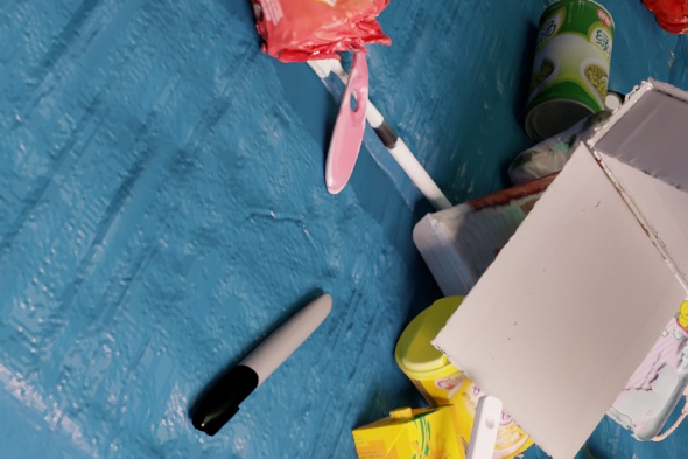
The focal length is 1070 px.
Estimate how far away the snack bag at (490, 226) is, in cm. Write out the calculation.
Endpoints: (552, 174), (453, 296)
True span ≈ 11.6 cm
Span in pixels = √((552 − 453)² + (296 − 174)²) = 157 px
Depth = focal length × true span / span in pixels = 1070 × 11.6 / 157 = 79.1 cm
